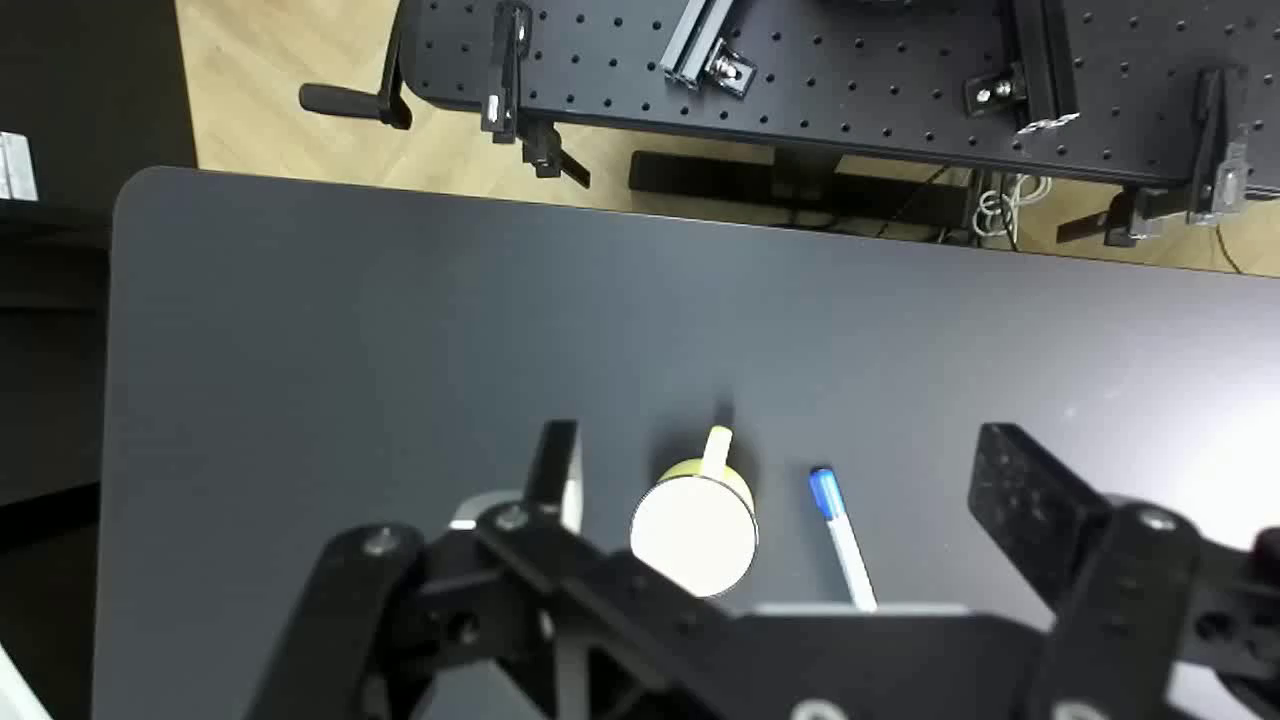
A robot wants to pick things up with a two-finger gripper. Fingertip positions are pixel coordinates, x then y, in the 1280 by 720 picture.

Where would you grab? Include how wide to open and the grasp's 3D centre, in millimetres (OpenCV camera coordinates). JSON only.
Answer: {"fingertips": [[820, 539], [863, 527]], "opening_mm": 36, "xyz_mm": [165, 142, 611]}

